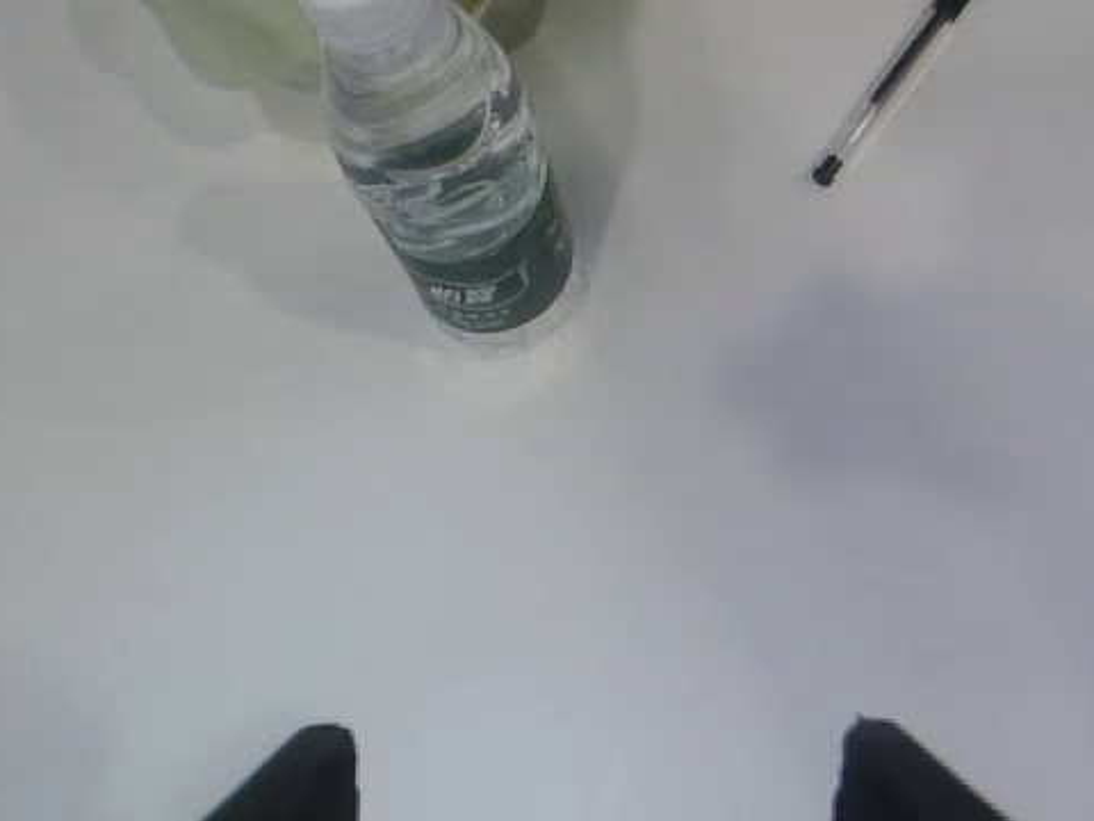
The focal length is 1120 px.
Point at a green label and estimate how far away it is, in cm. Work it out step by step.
Location: (488, 295)
Endpoints: (428, 308), (569, 233)
Apparent size = sqrt((569 - 428)^2 + (308 - 233)^2) = 160 px
Physical size ≈ 5.4 cm
Distance from the camera = focal length * physical size / apparent size = 1120 * 5.4 / 160 = 37.8 cm
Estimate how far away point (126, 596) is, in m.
0.422
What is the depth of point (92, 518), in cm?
43.2
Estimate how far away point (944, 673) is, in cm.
37.2
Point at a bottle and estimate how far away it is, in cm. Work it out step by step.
Location: (431, 135)
Endpoints: (359, 195), (531, 128)
Apparent size = sqrt((531 - 359)^2 + (195 - 128)^2) = 185 px
Physical size ≈ 5.3 cm
Distance from the camera = focal length * physical size / apparent size = 1120 * 5.3 / 185 = 32.1 cm
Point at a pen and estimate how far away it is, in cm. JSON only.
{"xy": [919, 46], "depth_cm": 43.2}
